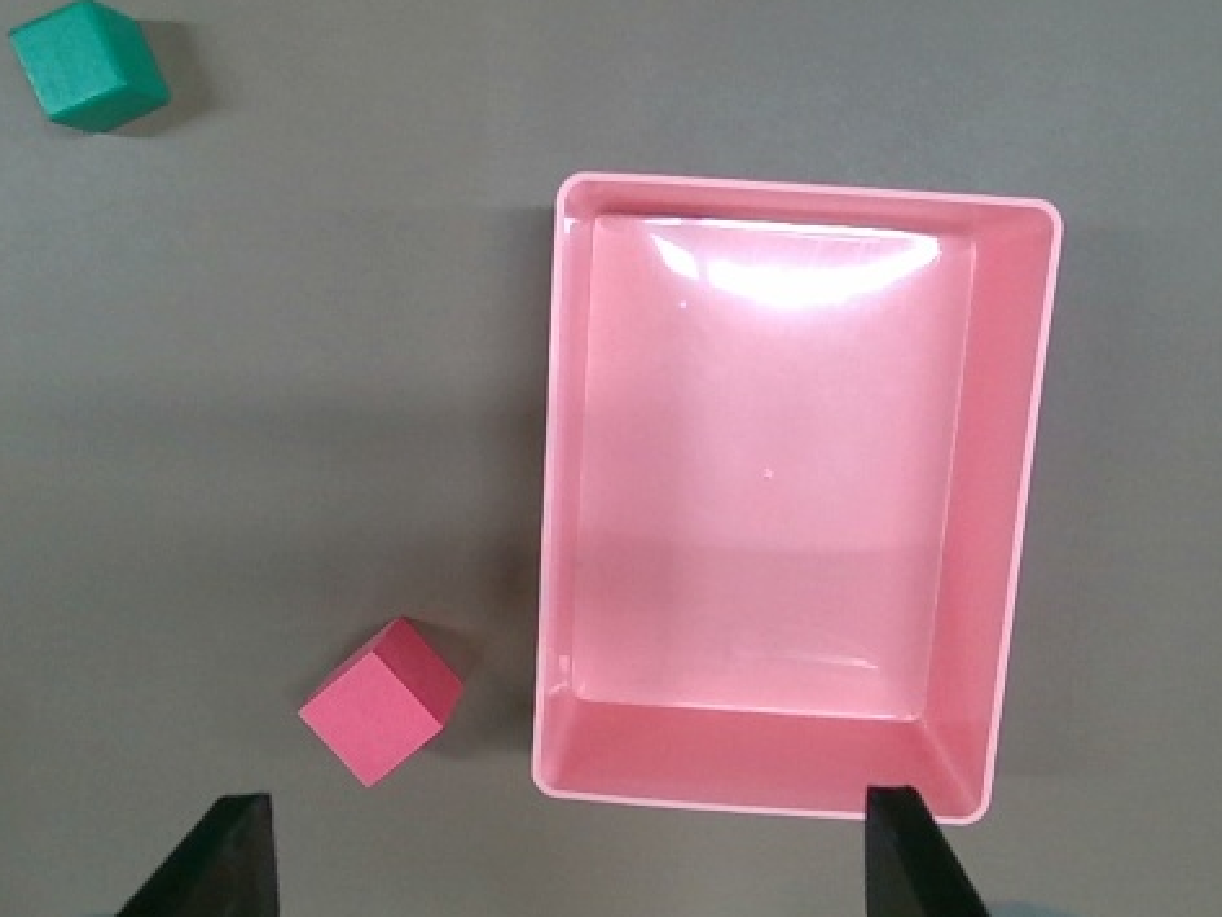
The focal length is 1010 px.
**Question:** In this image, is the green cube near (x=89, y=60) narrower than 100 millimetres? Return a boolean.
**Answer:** true

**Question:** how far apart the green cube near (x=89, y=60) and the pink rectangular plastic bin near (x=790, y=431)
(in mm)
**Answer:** approx 430 millimetres

